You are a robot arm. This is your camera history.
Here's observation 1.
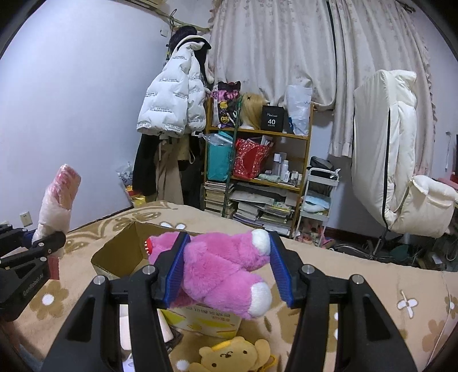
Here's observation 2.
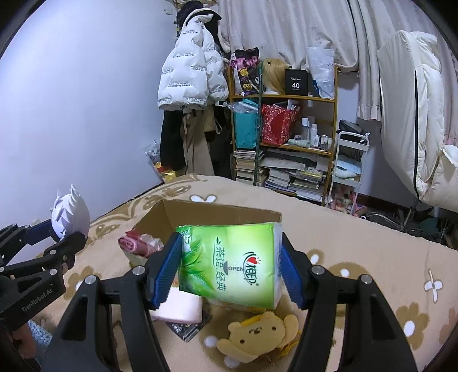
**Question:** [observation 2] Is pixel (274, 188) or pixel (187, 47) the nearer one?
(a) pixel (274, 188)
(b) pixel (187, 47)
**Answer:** b

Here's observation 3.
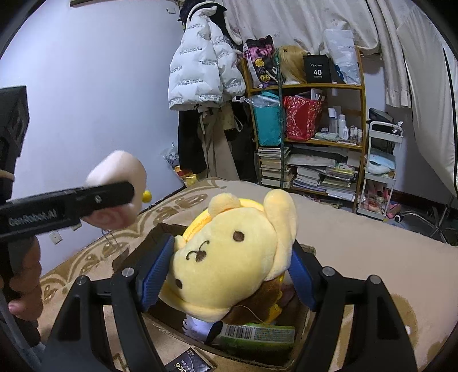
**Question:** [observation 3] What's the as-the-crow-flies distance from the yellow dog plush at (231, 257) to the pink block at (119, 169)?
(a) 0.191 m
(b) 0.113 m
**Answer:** b

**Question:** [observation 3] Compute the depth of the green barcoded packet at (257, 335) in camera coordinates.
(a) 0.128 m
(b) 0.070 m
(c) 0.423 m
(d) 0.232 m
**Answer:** a

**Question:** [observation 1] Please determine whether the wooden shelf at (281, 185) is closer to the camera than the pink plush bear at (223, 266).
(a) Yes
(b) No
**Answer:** b

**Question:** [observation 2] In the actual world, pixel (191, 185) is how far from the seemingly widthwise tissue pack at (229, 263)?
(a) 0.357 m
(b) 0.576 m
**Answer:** b

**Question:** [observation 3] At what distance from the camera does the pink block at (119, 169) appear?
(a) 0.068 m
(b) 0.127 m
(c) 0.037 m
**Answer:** b

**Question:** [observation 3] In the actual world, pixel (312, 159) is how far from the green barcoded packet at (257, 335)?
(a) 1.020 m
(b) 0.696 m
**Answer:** a

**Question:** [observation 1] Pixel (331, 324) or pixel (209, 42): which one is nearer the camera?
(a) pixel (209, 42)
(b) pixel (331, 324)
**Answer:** b

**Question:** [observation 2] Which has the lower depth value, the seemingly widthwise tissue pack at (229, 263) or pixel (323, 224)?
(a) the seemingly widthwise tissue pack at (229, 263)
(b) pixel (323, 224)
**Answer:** a

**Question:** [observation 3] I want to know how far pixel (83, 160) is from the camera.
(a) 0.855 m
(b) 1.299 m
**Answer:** a

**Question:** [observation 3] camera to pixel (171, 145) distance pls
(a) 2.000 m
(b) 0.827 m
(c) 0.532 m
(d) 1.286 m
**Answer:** d

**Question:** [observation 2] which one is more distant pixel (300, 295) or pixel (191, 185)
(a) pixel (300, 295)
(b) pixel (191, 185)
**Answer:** b

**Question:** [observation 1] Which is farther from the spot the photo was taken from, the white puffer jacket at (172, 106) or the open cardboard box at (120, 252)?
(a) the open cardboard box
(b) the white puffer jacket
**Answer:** b

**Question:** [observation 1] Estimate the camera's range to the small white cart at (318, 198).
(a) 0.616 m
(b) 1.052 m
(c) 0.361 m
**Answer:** b

